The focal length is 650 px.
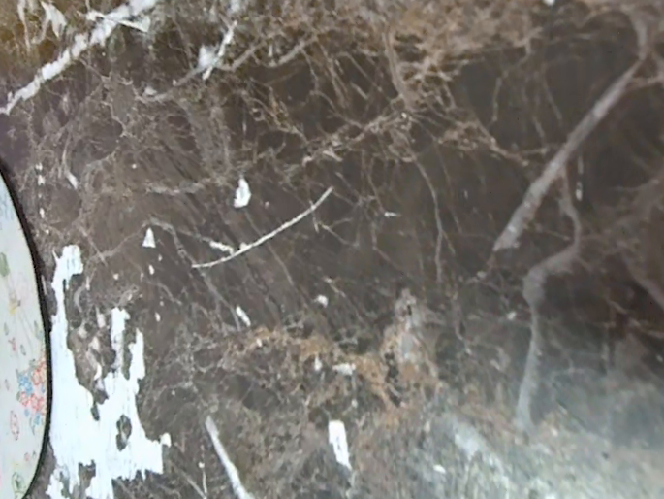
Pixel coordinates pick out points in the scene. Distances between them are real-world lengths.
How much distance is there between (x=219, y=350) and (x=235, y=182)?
0.05 meters

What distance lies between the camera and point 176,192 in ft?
0.70

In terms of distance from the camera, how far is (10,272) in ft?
1.00

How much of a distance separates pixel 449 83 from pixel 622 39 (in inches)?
1.52

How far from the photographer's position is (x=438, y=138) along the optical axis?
138 mm

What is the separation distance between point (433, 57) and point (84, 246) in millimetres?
170

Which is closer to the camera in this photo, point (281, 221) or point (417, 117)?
point (417, 117)

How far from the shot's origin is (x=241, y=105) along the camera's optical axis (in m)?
0.19

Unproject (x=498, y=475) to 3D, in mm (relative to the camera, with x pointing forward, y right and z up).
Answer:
(138, 36, -44)

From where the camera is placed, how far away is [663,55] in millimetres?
101

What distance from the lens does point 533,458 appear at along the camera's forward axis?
0.430 ft

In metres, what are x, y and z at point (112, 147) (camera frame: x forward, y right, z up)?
(0.238, -0.072, 0.034)

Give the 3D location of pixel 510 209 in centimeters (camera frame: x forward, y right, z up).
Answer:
(12.7, 3.7, 0.8)

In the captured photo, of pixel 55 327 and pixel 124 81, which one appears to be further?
pixel 55 327

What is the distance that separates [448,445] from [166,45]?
0.458 feet

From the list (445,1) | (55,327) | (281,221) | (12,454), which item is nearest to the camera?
(445,1)

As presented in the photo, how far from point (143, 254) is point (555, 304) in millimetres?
151

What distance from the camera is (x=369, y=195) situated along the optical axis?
155 millimetres

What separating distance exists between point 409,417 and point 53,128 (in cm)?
18.5

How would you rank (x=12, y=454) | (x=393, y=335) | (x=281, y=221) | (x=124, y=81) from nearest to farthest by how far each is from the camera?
(x=393, y=335)
(x=281, y=221)
(x=124, y=81)
(x=12, y=454)

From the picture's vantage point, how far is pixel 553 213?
0.12 metres

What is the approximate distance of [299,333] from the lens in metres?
0.18

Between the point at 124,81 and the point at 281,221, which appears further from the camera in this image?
the point at 124,81
